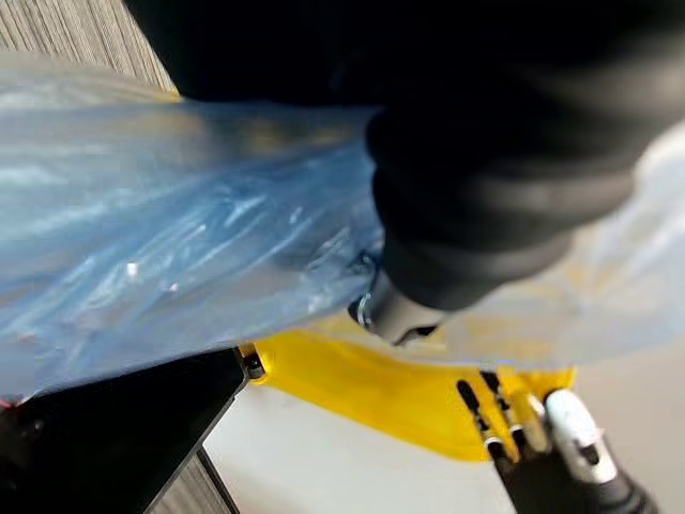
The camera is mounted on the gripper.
Query: how far away is the surface at (550, 483) from the camera in this shot
[millimeters] A rough figure will do. Answer in a sentence.
Result: I'd say 182 millimeters.
Query: The surface at (57, 39): more than 1000 millimeters from the lens or not? True or false?
Result: false
Query: Could you check if the surface at (410, 314) is closer to the camera than 170 millimeters? True or false?
Result: true
Query: What's the z-distance of the surface at (619, 176) from the camera? [millimeters] A rough figure will do. Tell me briefly.
Result: Depth: 46 millimeters.
Query: The surface at (23, 151) vs the surface at (188, 478): is the first one farther from the camera? True or false?
Result: false
Query: Could you estimate how far the surface at (185, 87) is from the camera? [millimeters] A rough figure will do. Answer in a sentence.
Result: Its depth is about 99 millimeters.
